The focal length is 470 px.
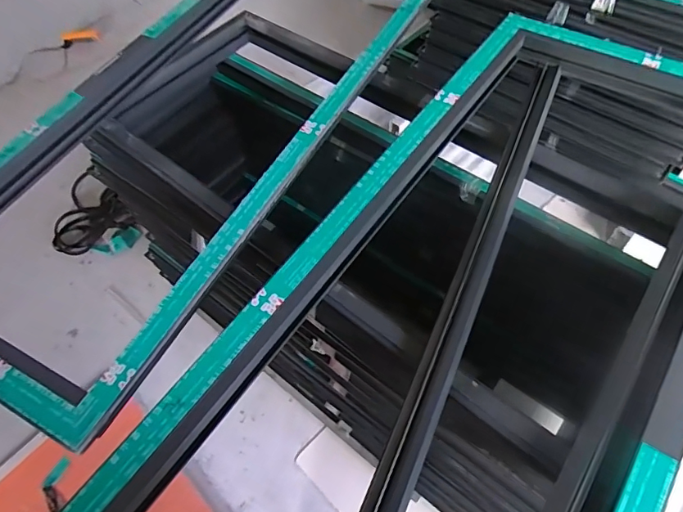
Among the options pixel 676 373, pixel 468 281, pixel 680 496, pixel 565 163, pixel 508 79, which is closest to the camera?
pixel 676 373

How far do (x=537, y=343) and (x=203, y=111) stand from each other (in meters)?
1.227

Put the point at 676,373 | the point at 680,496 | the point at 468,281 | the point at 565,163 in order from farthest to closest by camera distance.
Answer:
the point at 680,496
the point at 565,163
the point at 468,281
the point at 676,373

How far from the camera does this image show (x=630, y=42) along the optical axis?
51.74 inches

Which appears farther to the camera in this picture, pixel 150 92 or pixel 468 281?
pixel 150 92

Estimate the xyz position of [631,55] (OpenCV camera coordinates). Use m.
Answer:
(0.603, -0.417, 0.971)

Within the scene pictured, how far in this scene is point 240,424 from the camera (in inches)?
58.07

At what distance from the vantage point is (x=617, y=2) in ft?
4.207

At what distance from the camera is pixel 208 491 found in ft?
4.508

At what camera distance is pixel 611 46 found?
39.51 inches

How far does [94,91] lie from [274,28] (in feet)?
1.601

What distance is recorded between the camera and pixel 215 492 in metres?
1.362

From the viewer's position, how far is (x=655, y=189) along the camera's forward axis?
1.529m

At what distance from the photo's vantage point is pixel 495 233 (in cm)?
79.3

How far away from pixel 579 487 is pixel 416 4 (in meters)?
1.063

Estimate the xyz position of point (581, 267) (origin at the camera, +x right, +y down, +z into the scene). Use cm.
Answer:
(69.8, 3.6, 135.2)

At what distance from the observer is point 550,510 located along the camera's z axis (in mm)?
503

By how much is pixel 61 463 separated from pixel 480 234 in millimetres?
1416

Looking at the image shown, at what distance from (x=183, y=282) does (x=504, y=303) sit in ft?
3.359

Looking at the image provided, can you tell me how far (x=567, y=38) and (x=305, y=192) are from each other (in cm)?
80.1

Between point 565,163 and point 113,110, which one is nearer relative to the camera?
point 565,163

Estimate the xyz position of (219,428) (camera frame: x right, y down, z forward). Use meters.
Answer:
(-0.384, 0.544, 1.462)
